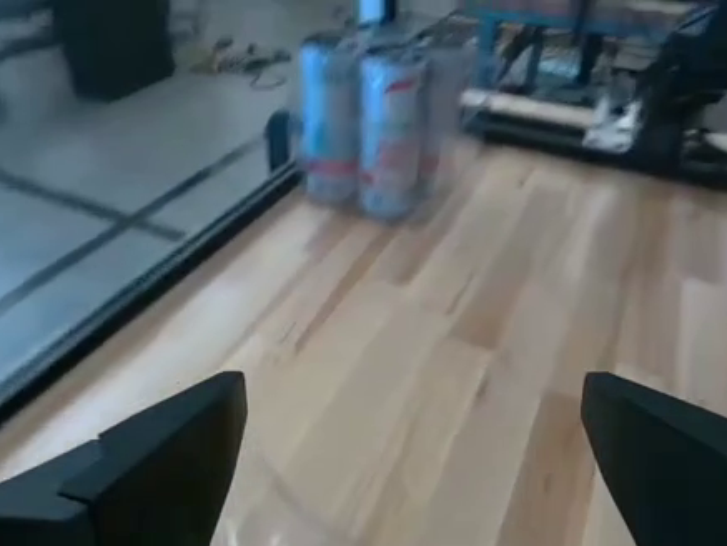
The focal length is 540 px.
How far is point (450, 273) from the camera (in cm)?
50.2
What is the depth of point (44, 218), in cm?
234.3
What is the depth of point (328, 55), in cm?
49.3
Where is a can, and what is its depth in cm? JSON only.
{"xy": [393, 65], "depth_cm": 47.2}
